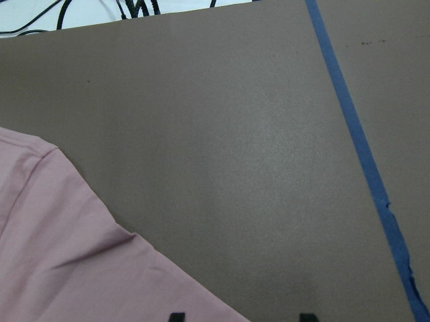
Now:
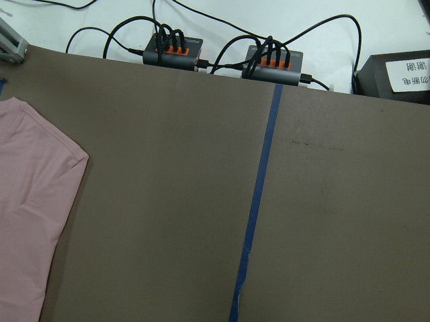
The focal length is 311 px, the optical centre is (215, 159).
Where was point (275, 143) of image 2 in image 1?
[341, 52]
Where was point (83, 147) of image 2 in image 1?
[46, 138]
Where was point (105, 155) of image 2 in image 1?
[87, 138]
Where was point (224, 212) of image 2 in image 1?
[315, 157]
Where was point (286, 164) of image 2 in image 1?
[370, 69]
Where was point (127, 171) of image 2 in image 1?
[130, 149]
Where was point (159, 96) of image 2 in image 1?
[151, 45]
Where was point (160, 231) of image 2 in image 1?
[218, 221]
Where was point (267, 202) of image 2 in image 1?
[374, 124]
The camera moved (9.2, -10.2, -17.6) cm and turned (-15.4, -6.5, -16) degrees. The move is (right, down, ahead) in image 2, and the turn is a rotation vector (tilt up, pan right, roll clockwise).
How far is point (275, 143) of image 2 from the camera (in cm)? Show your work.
Match in image 1: (341, 52)
Lens distortion: small
With the camera's turn undone = (341, 52) rotated by (15.4, 6.5, 16) degrees = (448, -8)
Disparity in x = 448 − 275 = 173 px
Pixels from centre = 448 − 215 = 233 px
Depth = (focal length × move right − pixels from centre × move ahead) ÷ disparity = (311 × 9.2 − 233 × (-17.6)) ÷ 173 = (2861.2 − (-4100.8)) ÷ 173 = 6962 ÷ 173 = 40.2 cm
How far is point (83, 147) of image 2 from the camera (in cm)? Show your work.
Match in image 1: (46, 138)
Lens distortion: small
With the camera's turn undone = (46, 138) rotated by (15.4, 6.5, 16) degrees = (102, 12)
Disparity in y = 12 − 147 = -135 px
Pixels from centre = 12 − 159 = -147 px
Depth = (focal length × move down − pixels from centre × move ahead) ÷ disparity = (311 × (-10.2) − (-147) × (-17.6)) ÷ (-135) = (-3172.2 − 2587.2) ÷ (-135) = -5759.4 ÷ (-135) = 42.7 cm
